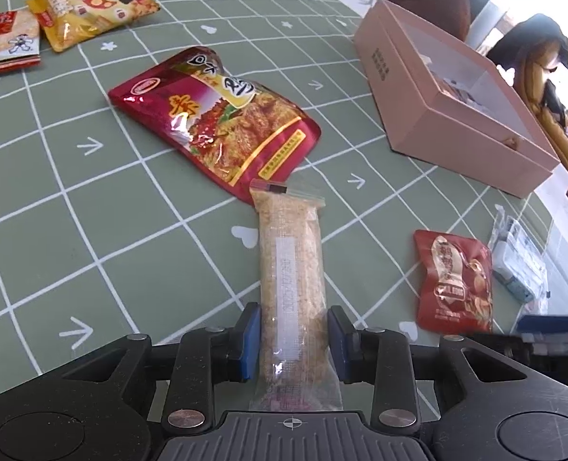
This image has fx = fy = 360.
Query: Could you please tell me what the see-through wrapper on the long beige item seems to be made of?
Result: Clear plastic
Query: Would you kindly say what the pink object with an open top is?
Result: A box
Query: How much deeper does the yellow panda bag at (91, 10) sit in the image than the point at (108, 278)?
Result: 71 millimetres
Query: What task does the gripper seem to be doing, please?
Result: Picking up a wrapped snack stick
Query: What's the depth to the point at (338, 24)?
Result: 409 millimetres
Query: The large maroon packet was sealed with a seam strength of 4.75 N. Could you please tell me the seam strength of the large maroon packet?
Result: 4.75 N
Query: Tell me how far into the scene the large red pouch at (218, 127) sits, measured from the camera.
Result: 218 millimetres
